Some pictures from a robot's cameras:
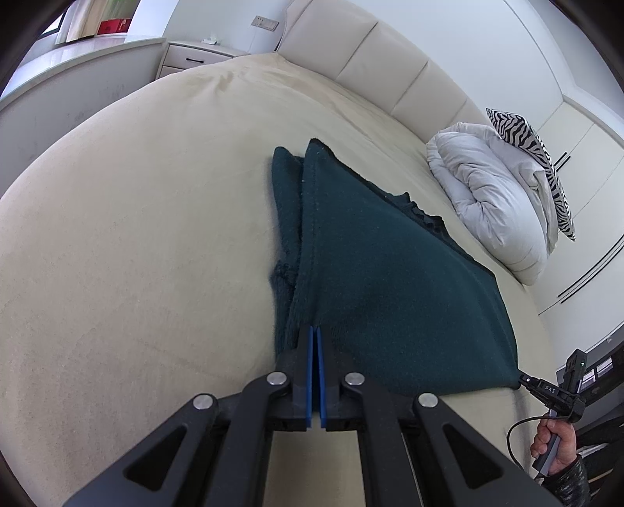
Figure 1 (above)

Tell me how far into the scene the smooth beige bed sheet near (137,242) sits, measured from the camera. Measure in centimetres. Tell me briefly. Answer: 10.0 centimeters, roughly.
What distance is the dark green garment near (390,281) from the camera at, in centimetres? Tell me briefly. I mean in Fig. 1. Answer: Roughly 17.9 centimeters.
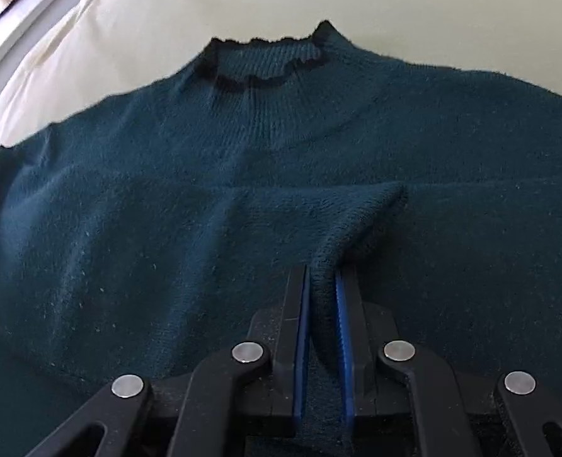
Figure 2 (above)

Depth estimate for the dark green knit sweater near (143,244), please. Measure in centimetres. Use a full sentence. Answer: The dark green knit sweater near (143,244) sits about 18.1 centimeters away.
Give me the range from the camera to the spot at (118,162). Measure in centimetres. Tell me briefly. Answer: Maybe 22.6 centimeters.
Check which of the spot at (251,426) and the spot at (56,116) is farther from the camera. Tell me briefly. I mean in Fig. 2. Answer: The spot at (56,116) is deeper.
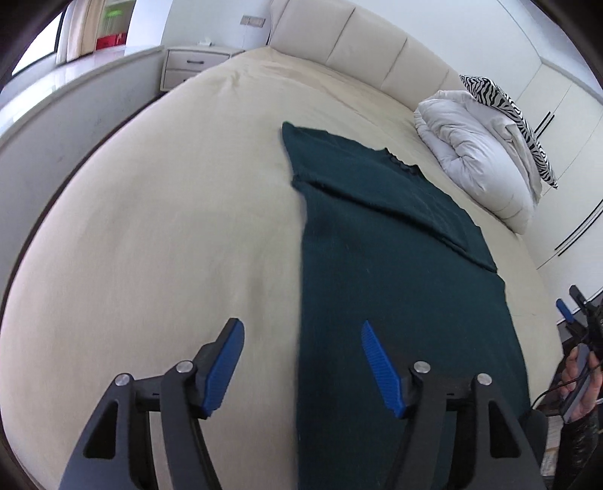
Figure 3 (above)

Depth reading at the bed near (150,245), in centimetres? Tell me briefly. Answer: Its depth is about 13.9 centimeters.
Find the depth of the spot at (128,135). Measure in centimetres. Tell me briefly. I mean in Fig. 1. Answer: Roughly 13.2 centimeters from the viewpoint.
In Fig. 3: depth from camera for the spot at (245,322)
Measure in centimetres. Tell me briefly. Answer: Approximately 13.9 centimeters.
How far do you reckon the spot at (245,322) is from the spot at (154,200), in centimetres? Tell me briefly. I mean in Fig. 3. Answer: My estimate is 12.6 centimeters.
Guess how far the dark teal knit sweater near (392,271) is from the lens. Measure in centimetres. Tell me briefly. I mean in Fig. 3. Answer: About 21.6 centimeters.
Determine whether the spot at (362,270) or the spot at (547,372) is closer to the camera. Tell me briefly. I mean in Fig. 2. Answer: The spot at (547,372) is in front.
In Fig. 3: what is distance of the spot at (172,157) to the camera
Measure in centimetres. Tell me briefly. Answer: Roughly 19.4 centimeters from the viewpoint.
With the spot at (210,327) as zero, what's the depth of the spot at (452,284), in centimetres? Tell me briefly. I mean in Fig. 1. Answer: It's 13.8 centimeters deeper.
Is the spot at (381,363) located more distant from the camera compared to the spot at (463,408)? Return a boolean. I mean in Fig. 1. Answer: False
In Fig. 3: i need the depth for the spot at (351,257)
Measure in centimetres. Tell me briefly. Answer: Looks like 20.3 centimeters.
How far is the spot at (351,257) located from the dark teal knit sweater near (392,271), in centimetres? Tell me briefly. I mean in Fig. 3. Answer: Roughly 4.8 centimeters in a straight line.
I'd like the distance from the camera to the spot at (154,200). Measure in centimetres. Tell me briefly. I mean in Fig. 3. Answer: Roughly 15.9 centimeters.
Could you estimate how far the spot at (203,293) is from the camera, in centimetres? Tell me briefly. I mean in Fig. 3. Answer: The depth is 13.8 centimeters.
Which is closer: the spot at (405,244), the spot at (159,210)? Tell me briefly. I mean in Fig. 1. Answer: It looks like the spot at (159,210) is nearer.
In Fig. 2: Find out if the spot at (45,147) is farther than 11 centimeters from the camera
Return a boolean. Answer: True
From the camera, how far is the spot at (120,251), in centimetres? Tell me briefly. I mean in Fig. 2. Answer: The camera is 18.3 centimeters from the spot at (120,251).
